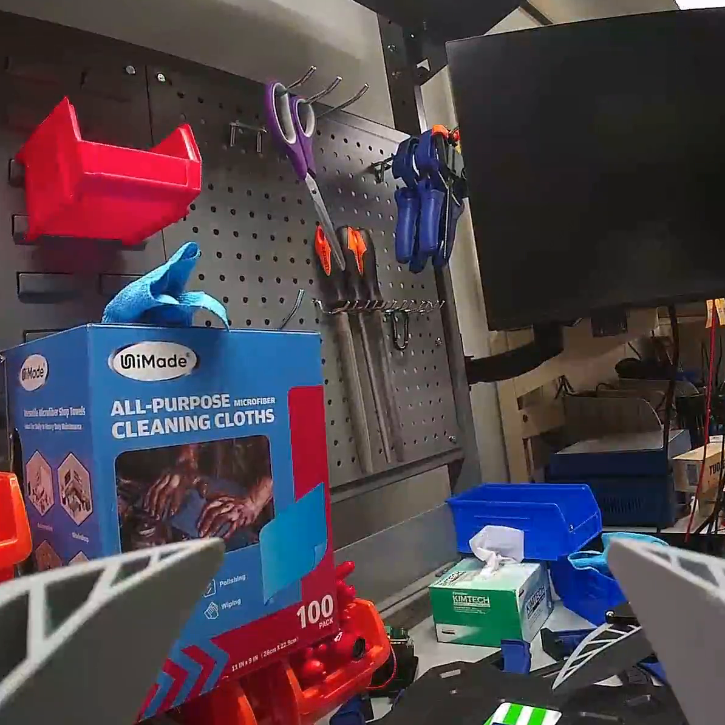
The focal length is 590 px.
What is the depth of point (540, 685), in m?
0.405
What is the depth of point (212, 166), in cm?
62.9
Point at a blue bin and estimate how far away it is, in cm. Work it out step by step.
Location: (556, 518)
Edges: (453, 521), (601, 523)
Span in pixels = √((601 − 453)² + (523 − 521)²) = 148 px
Real span ≈ 20.1 cm
Depth = focal length × real span ÷ span in pixels = 590 × 20.1 ÷ 148 = 80.1 cm
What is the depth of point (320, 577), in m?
0.446
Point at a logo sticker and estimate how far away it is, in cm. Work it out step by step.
Location: (151, 359)
Edges: (108, 361), (198, 361)
Span in pixels = 198 − 108 = 90 px
Real span ≈ 5.4 cm
Depth = focal length × real span ÷ span in pixels = 590 × 5.4 ÷ 90 = 35.4 cm
